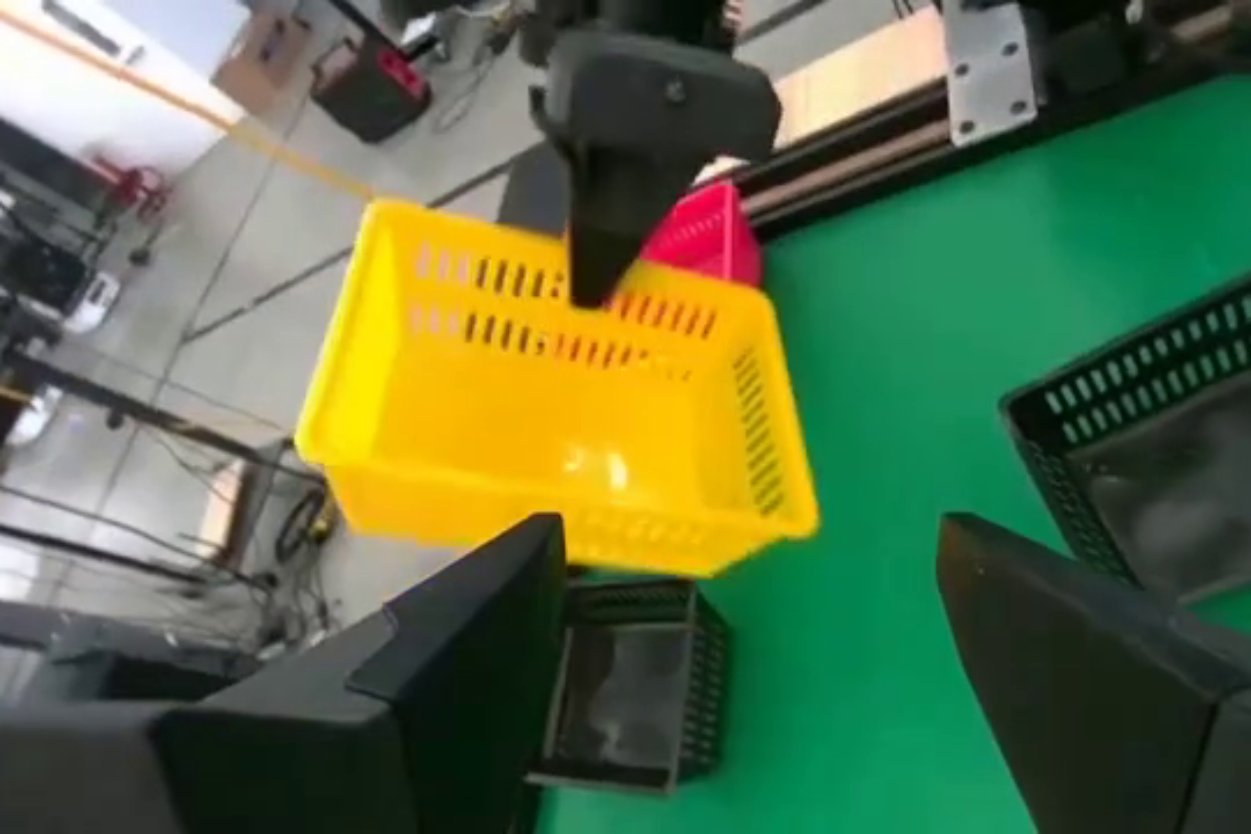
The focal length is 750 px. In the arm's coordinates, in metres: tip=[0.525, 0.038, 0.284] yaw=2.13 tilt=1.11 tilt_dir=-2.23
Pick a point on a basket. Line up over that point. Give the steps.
Basket: pixel (561, 441)
Spot straight below the gripper: (1117, 826)
Error right in the picture ≈ -0.132 m
Error up in the picture ≈ 0.126 m
Picture right, in the arm's axes = (cos(yaw), sin(yaw)) = (cos(2.13), sin(2.13)) = (-0.531, 0.848)
Picture up, in the arm's axes = (-sin(yaw), cos(yaw)) = (-0.848, -0.531)
Move = error right · picture right + error up · picture up = -0.132 · (-0.531, 0.848) + 0.126 · (-0.848, -0.531) = (-0.037, -0.179) m
New position = tip + move = (0.525, 0.038) + (-0.037, -0.179) = (0.488, -0.141) m
Distance to move = √((-0.037)² + (-0.179)²) = 0.183 m
Lined up before moving (within 0.02 m)? 0.183 ≥ 0.02, so no
